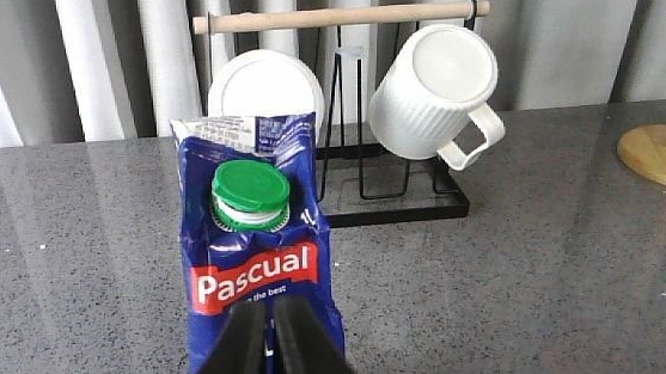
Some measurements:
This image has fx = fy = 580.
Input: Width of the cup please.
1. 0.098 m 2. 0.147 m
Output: 1
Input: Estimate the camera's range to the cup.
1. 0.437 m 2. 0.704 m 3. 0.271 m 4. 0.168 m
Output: 1
